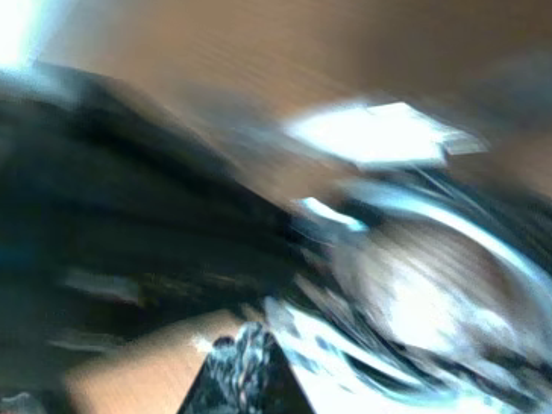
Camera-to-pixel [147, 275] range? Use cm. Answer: 11.5
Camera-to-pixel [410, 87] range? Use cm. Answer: 22.0
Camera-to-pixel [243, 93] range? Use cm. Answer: 28.0
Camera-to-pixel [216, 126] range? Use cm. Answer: 29.2
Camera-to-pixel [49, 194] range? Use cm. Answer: 10.1
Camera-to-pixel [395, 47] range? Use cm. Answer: 22.6
